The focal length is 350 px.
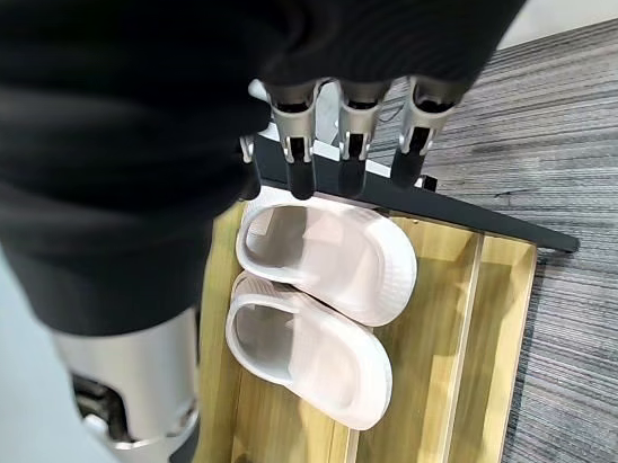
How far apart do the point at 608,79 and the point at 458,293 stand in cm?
38.3

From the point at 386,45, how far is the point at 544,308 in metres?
0.61

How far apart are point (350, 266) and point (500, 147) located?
0.48m

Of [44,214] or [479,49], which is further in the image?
[479,49]

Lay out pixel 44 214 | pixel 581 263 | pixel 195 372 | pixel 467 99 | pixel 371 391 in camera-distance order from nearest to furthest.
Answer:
1. pixel 44 214
2. pixel 195 372
3. pixel 371 391
4. pixel 581 263
5. pixel 467 99

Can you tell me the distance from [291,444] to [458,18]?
408 mm

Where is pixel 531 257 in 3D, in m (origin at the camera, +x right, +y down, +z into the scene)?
(0.323, 0.040, 0.535)

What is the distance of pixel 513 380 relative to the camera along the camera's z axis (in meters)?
0.53

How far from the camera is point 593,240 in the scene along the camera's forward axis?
0.52 meters

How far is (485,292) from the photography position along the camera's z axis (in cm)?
56.3

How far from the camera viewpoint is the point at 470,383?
1.761ft

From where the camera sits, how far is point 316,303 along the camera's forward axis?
31.1cm

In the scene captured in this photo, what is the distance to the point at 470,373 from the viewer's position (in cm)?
53.5

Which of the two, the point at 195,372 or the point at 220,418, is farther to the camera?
the point at 220,418

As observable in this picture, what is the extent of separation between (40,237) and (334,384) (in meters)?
0.28

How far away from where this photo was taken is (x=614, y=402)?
47.2 cm

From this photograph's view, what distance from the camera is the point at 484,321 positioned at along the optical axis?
1.814 feet

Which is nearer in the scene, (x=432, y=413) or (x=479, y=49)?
(x=479, y=49)

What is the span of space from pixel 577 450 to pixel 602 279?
0.792 feet

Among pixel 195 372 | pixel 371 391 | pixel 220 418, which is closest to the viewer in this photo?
pixel 195 372

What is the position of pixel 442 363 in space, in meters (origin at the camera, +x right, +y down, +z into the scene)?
(0.166, 0.165, 0.437)

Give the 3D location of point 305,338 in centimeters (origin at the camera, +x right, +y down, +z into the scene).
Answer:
(-0.3, 10.1, 32.3)

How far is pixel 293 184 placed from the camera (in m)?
0.17
